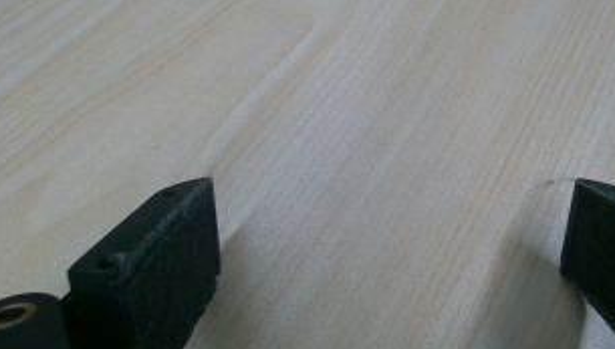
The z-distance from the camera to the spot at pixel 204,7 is 14.8 centimeters.
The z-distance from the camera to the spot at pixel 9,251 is 11.2 centimeters.
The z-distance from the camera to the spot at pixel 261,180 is 11.5 centimeters.
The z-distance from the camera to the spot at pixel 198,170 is 11.8 centimeters.
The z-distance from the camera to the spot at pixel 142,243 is 6.8 centimeters.
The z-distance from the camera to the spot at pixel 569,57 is 12.5 centimeters.
